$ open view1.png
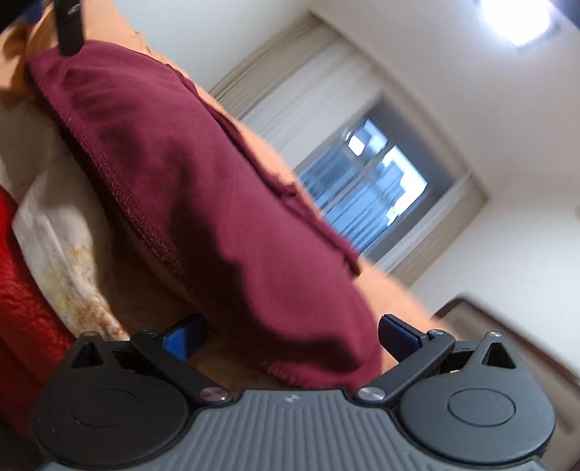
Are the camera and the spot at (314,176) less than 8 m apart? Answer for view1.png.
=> yes
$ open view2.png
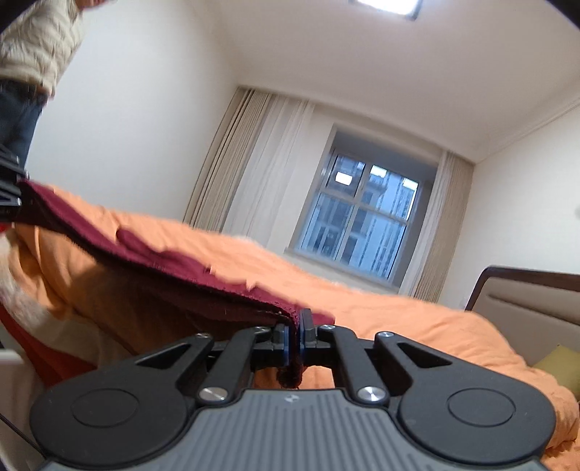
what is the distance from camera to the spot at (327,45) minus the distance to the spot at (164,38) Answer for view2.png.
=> 0.53 m
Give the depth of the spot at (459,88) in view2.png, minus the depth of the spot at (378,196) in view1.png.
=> -1.91 m
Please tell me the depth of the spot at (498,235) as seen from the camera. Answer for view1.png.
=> 2.23 m
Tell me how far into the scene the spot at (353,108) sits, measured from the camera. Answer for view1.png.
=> 2.88 m
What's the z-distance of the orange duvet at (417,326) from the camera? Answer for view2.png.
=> 0.66 m
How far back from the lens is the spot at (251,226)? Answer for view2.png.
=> 3.28 m
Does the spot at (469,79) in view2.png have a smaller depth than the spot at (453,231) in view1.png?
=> yes
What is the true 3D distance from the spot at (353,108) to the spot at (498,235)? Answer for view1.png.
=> 2.23 m
